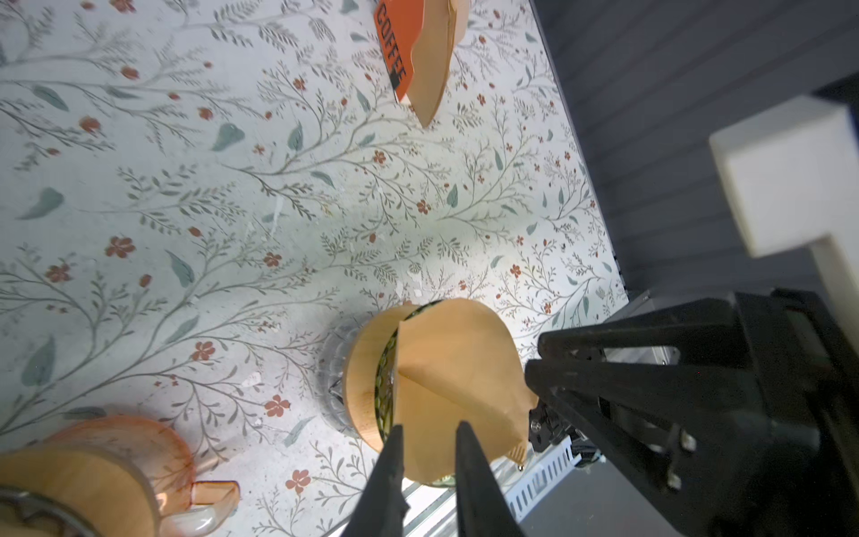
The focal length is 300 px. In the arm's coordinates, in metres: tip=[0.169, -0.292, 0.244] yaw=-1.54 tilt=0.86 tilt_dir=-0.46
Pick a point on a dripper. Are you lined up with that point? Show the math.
Dripper: pixel (365, 367)
Spot straight below the gripper: (311, 388)
Offset right in the picture: about 0.016 m
Offset up in the picture: about 0.019 m
Picture right, in the arm's axes = (cos(yaw), sin(yaw)) = (cos(-1.54), sin(-1.54)) = (0.031, -1.000)
Picture up, in the arm's axes = (-sin(yaw), cos(yaw)) = (1.000, 0.031)
Move = offset right * picture right + offset up * picture up = 0.016 * (0.031, -1.000) + 0.019 * (1.000, 0.031) = (0.019, -0.015) m
New position = tip + move = (0.169, -0.292) + (0.019, -0.015) = (0.188, -0.307) m
Distance to move = sqrt(0.019^2 + (-0.015)^2) = 0.024 m
Lined up (within 0.02 m)? 0.024 >= 0.02, so no
